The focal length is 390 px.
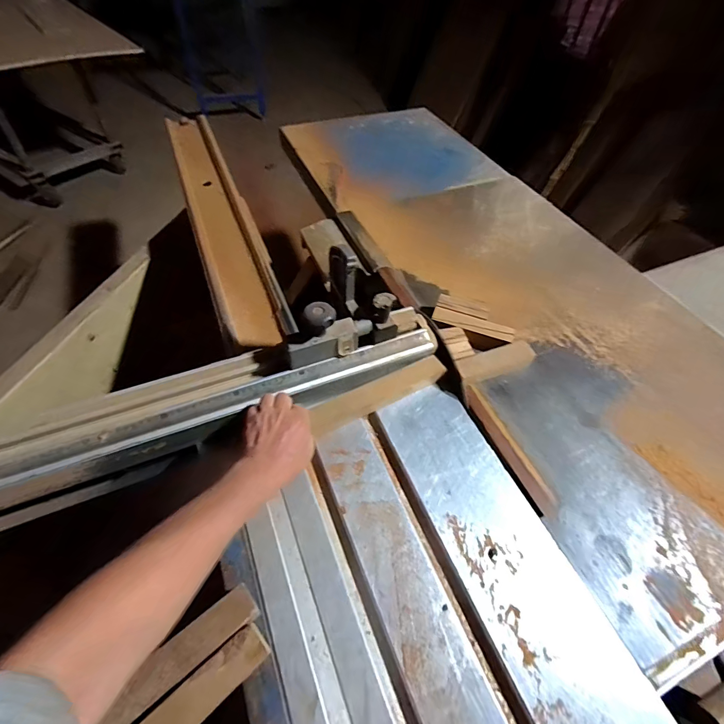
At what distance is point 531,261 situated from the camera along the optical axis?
0.86m

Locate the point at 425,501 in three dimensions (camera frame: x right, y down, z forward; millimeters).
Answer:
(89, 194, 539)

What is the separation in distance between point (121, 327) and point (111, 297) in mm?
105

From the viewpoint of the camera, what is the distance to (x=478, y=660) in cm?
43.7

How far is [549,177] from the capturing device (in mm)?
2167

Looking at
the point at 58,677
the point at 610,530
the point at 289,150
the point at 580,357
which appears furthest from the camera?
the point at 289,150

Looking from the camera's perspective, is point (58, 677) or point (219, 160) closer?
point (58, 677)

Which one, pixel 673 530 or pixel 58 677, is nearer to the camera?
pixel 58 677

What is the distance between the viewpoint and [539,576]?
0.49 m

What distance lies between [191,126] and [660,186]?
78.11 inches

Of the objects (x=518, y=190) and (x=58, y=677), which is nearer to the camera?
(x=58, y=677)

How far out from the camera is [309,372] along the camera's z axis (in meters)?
0.60

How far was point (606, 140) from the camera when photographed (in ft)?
6.50

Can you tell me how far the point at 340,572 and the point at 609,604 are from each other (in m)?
0.33

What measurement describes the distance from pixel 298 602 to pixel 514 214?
0.94 m

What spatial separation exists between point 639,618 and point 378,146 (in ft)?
4.15

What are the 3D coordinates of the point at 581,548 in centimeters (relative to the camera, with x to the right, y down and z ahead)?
(29.0, 24.6, 51.2)

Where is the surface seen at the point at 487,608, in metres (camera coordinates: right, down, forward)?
(0.151, 0.296, 0.466)

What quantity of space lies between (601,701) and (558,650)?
0.06 metres

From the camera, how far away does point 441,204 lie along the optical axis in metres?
1.02

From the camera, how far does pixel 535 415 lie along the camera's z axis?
625mm

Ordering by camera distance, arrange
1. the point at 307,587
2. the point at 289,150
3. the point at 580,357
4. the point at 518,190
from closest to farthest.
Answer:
the point at 307,587
the point at 580,357
the point at 518,190
the point at 289,150

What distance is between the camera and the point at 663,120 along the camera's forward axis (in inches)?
71.95
